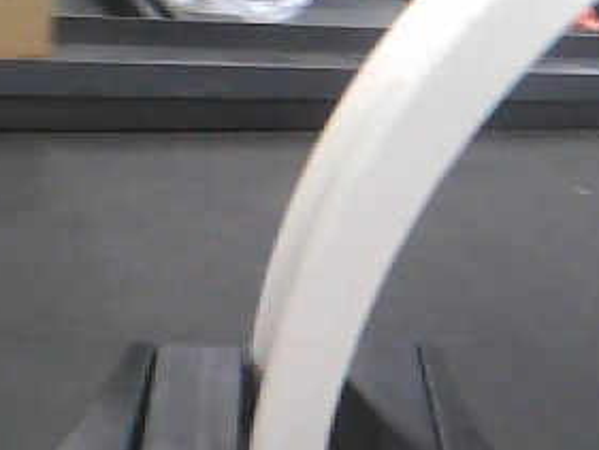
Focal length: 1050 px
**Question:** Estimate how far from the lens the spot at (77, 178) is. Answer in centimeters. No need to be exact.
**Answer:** roughly 96 cm

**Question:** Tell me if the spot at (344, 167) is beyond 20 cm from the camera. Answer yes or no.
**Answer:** no

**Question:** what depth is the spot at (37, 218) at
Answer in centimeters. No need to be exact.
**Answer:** roughly 88 cm

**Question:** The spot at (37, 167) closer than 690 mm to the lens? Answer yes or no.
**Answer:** no

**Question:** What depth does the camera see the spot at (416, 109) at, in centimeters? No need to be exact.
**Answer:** roughly 9 cm

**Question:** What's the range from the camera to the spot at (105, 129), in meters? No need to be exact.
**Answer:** roughly 1.07 m

